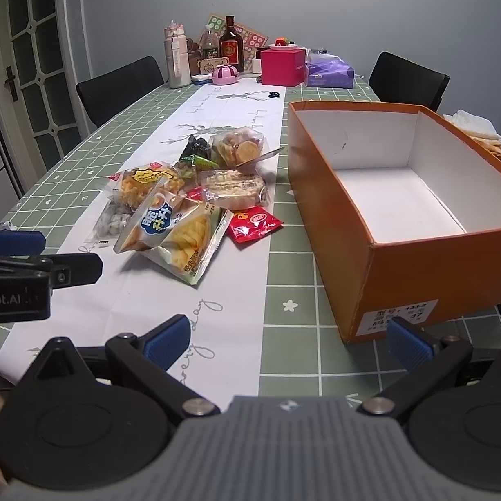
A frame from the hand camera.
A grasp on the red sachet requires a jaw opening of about 6 centimeters.
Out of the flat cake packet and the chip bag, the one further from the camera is the flat cake packet.
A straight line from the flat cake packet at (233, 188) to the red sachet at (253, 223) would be 6 centimeters long.
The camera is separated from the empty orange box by 20 centimeters.
